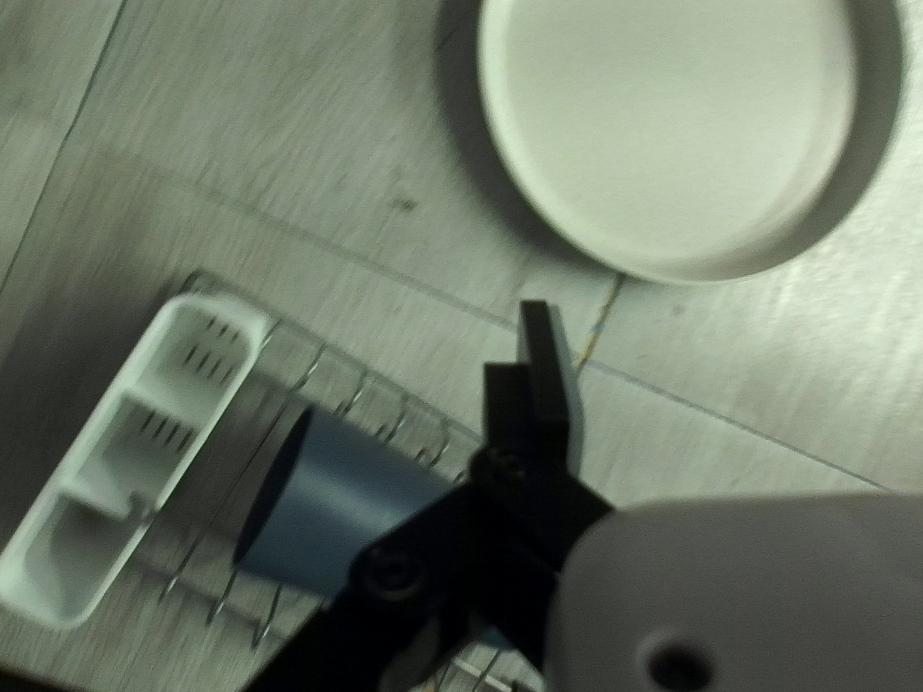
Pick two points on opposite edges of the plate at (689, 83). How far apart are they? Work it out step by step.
Actual span ≈ 24.5 cm
Edges: (489, 125), (893, 125)
Apparent span = 893 - 489 = 404 px
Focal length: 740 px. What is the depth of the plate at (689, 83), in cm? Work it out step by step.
Distance from the camera = focal length * actual span / apparent span = 740 * 24.5 / 404 = 44.9 cm
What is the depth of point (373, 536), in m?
0.349
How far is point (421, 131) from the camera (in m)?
0.430
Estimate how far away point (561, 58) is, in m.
0.437
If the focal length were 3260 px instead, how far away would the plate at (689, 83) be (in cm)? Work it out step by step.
Distance from the camera = focal length * actual span / apparent span = 3260 * 24.5 / 404 = 197.7 cm
